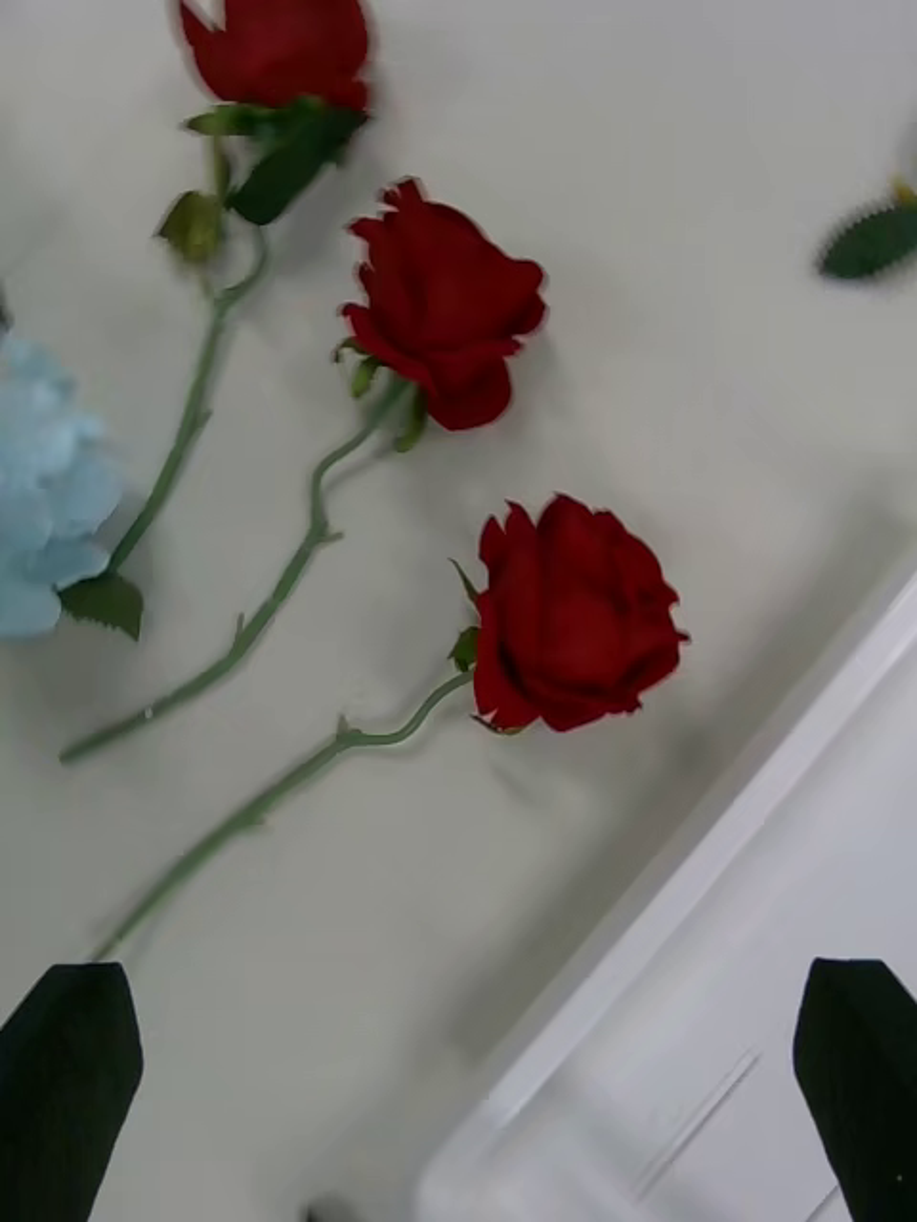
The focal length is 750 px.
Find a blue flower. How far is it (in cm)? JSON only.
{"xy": [58, 478], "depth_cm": 28.6}
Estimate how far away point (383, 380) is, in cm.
34.3
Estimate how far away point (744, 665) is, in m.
0.301
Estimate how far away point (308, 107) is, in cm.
32.1
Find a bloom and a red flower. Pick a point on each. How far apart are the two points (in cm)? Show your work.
Bloom: pixel (256, 52), depth ~ 31.1 cm
Red flower: pixel (438, 302), depth ~ 28.3 cm
Difference in the image plane ~ 14.1 cm
Depth difference = 31.1 - 28.3 = 2.8 cm
Distance = sqrt(difference in the image plane**2 + depth difference**2) = sqrt(14.1**2 + 2.8**2) = 14.4 cm
